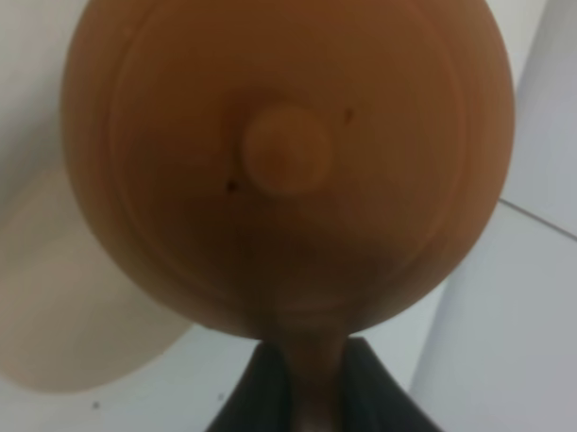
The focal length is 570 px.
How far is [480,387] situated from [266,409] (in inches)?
20.95

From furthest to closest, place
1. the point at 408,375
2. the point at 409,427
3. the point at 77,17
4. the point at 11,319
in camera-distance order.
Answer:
the point at 408,375
the point at 11,319
the point at 77,17
the point at 409,427

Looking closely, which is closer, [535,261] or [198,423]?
[198,423]

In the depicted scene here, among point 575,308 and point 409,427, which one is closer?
point 409,427

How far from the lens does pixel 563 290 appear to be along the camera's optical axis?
470 millimetres

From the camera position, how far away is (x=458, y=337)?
568 mm

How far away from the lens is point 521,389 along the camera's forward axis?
0.530 metres

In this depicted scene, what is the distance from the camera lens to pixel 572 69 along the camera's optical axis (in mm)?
412

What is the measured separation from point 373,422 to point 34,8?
121mm

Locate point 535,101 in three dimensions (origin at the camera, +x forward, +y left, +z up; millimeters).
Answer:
(443, -189, 88)

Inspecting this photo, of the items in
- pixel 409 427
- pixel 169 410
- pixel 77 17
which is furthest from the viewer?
pixel 169 410

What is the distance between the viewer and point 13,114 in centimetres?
14.7

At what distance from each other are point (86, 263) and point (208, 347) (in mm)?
105

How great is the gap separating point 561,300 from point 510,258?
0.172ft

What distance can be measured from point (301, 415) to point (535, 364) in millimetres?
474

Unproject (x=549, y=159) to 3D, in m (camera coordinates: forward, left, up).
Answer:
(0.448, -0.202, 0.043)

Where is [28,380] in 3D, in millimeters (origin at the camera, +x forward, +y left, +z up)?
(200, 91, -58)

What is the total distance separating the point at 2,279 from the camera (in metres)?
0.171

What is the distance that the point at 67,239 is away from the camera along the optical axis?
0.182m

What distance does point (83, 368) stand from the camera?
217 mm

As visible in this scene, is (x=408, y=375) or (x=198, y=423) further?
(x=408, y=375)

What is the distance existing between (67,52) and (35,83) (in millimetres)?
11

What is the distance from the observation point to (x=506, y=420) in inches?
21.76
